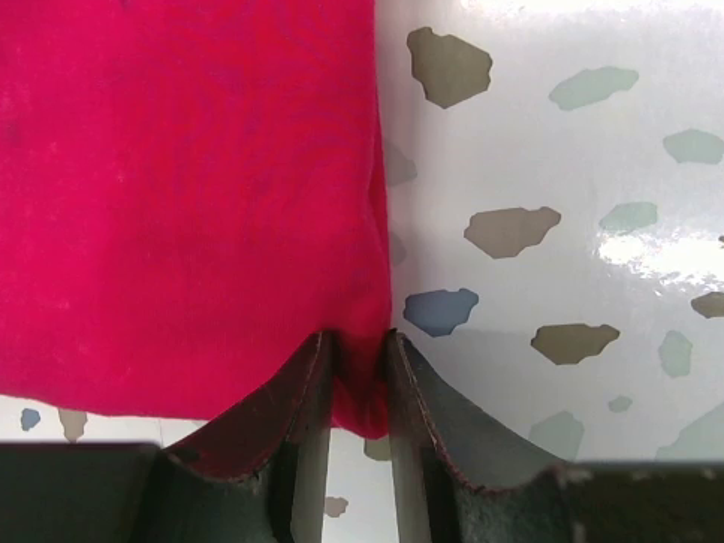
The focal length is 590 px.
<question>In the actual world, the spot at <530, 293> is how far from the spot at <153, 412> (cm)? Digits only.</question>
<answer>10.8</answer>
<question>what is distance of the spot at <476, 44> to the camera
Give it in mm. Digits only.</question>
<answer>124</answer>
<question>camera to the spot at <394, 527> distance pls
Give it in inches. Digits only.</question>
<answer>6.7</answer>
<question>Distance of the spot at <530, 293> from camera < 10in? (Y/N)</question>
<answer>Y</answer>
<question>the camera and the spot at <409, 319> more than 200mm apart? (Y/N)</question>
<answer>N</answer>
